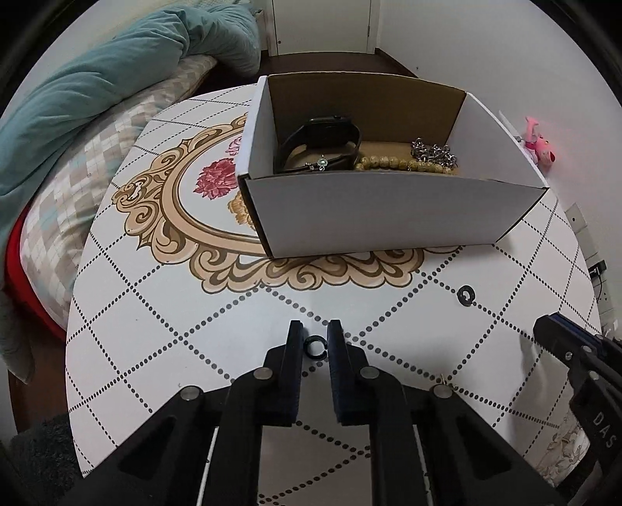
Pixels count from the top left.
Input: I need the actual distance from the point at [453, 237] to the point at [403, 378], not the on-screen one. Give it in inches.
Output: roughly 3.8 in
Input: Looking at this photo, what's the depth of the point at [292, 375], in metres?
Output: 0.076 m from the camera.
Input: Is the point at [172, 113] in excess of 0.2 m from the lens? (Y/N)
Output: Y.
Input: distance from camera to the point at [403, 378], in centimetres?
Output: The point at [403, 378] sits about 11.8 cm away.
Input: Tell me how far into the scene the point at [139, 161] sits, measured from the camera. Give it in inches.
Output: Roughly 8.2 in from the viewpoint.
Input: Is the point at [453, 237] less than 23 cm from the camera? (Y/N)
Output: Y.
